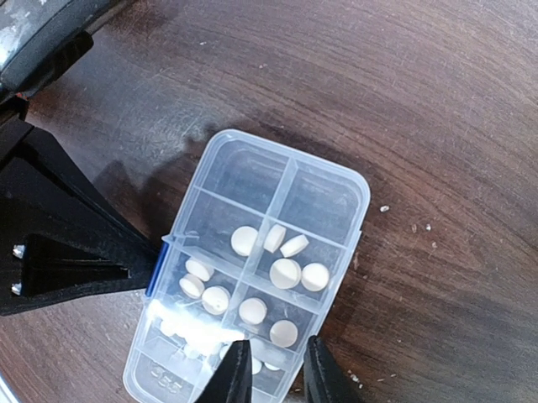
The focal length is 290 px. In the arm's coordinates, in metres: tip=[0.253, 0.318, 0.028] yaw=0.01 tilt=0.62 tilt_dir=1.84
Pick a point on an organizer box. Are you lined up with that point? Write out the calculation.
Organizer box: at (324, 197)
Going straight down, the gripper lands at: (281, 345)
Error right in the image ≈ 0.018 m
Error up in the image ≈ 0.057 m
Image right, in the arm's axes = (cos(yaw), sin(yaw)) = (cos(0.01), sin(0.01)) = (1.000, 0.010)
Image up, in the arm's axes = (-sin(yaw), cos(yaw)) = (-0.010, 1.000)
Move = error right × image right + error up × image up = 0.018 × (1.000, 0.010) + 0.057 × (-0.010, 1.000) = (0.017, 0.057) m
Target = tip + move = (0.253, 0.318) + (0.017, 0.057) = (0.270, 0.375) m
Distance to move = √(0.017² + 0.057²) = 0.059 m
Lined up (within 0.02 m)? 0.059 ≥ 0.02, so no
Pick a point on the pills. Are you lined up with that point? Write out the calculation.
Pills: at (286, 273)
Going straight down, the gripper lands at: (281, 345)
Error right in the image ≈ 0.002 m
Error up in the image ≈ 0.029 m
Image right, in the arm's axes = (cos(yaw), sin(yaw)) = (cos(0.01), sin(0.01)) = (1.000, 0.010)
Image up, in the arm's axes = (-sin(yaw), cos(yaw)) = (-0.010, 1.000)
Move = error right × image right + error up × image up = 0.002 × (1.000, 0.010) + 0.029 × (-0.010, 1.000) = (0.002, 0.029) m
Target = tip + move = (0.253, 0.318) + (0.002, 0.029) = (0.255, 0.347) m
Distance to move = √(0.002² + 0.029²) = 0.029 m
Lined up (within 0.02 m)? 0.029 ≥ 0.02, so no
